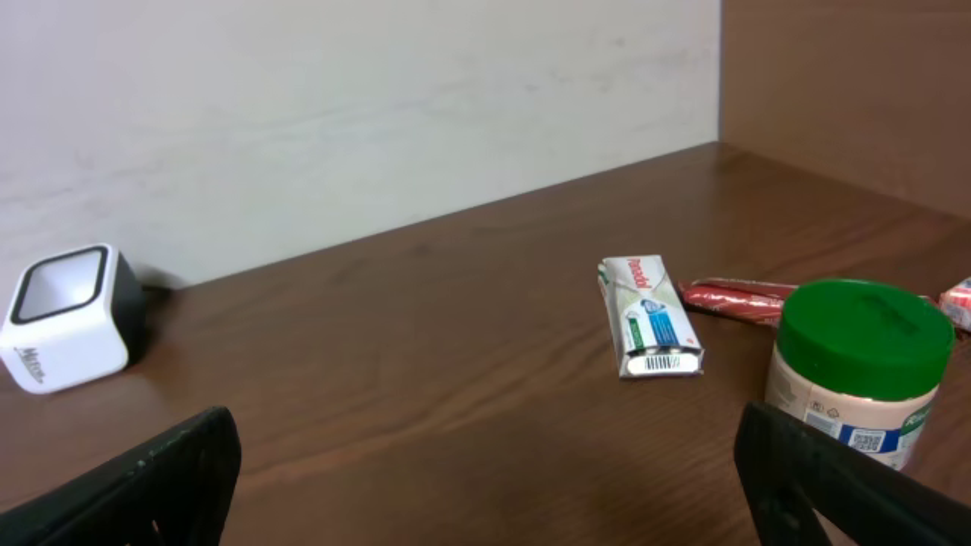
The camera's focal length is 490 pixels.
Camera view: the green-lidded jar left or right of the gripper?
Right
How far would the fingers have to move in a straight line to touch the barcode located at (868, 439)?
0.227m
Is the green-lidded jar beyond where the jaws end up after a 0.27m advance along their pointing direction? Yes or no?
No
